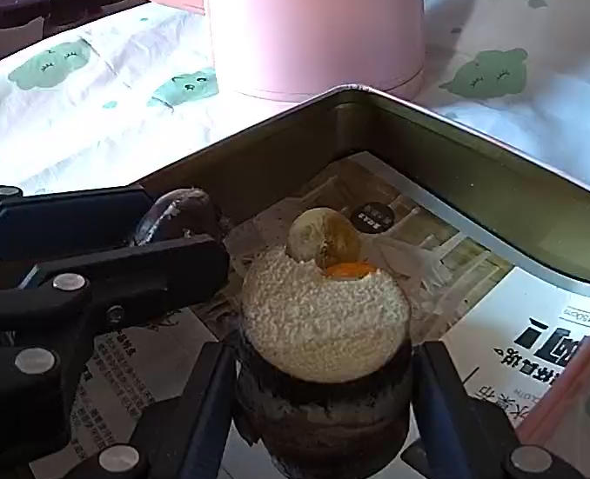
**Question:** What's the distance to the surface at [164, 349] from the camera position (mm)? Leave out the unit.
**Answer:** 183

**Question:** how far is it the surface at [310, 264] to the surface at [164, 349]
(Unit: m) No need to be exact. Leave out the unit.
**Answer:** 0.09

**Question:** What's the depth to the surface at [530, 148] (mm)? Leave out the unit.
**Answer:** 257

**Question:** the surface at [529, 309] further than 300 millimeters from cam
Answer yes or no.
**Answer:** no

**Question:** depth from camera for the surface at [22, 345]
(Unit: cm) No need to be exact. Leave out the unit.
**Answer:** 9

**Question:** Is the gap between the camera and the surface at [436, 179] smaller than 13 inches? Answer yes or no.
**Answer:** yes

